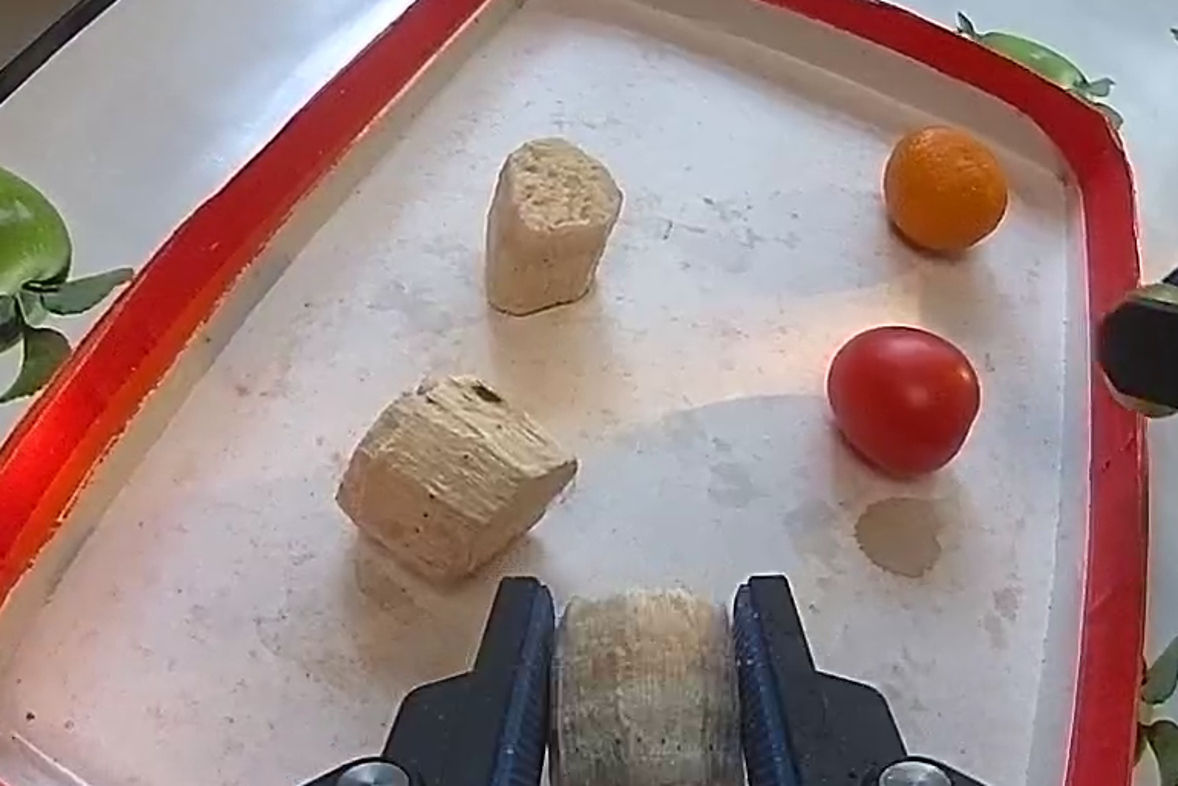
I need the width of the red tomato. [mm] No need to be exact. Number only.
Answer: 33
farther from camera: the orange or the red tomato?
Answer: orange
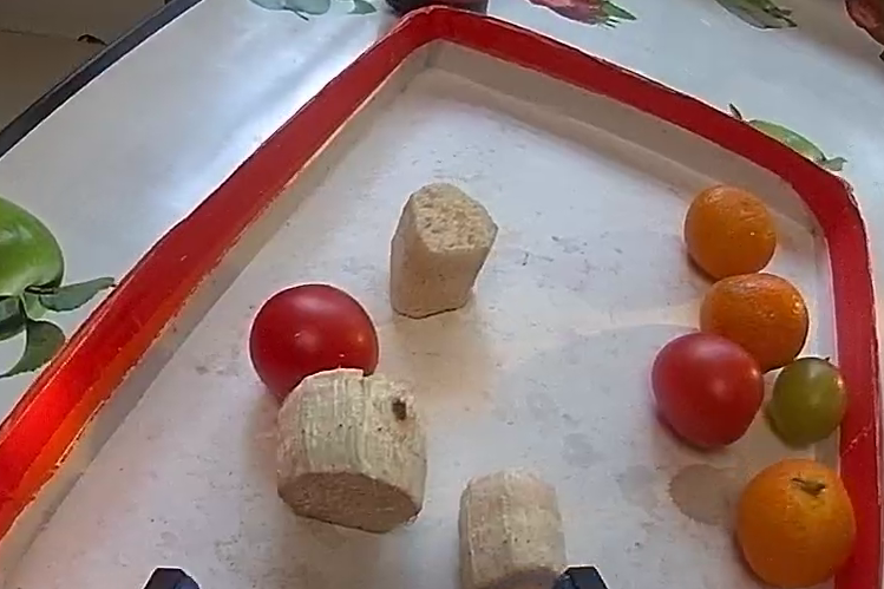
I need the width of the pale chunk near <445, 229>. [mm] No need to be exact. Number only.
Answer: 26
